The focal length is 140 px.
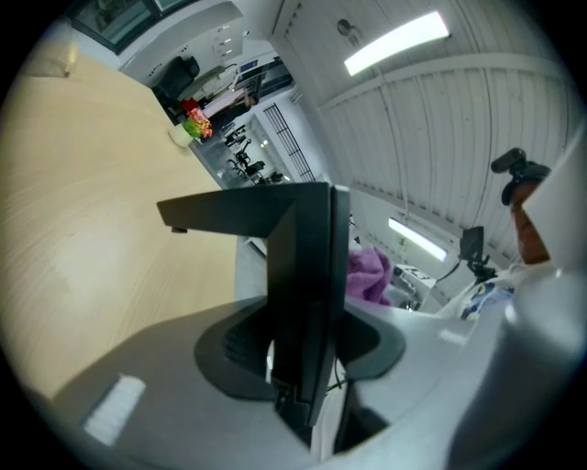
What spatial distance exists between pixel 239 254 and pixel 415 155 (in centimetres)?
285.0

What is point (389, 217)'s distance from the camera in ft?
8.52

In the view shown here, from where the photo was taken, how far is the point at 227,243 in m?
0.48

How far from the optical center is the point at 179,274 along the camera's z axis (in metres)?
0.22

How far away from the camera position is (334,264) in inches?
2.69

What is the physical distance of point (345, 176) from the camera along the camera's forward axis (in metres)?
2.96

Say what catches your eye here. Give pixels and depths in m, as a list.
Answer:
- cloth (367,274): 0.142 m

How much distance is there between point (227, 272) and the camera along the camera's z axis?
378 mm

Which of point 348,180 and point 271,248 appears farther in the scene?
point 348,180

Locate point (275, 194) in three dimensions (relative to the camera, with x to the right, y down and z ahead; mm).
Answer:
(-10, -19, 69)

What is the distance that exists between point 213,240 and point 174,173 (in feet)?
0.94

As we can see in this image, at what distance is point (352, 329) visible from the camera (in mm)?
67

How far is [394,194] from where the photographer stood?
210.7cm

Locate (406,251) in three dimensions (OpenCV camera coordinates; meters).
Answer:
(2.423, 0.453, 2.537)

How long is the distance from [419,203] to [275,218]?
252.5 cm

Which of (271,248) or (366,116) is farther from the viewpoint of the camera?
(366,116)

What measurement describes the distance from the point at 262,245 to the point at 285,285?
273.5cm

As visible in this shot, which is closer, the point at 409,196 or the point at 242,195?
the point at 242,195
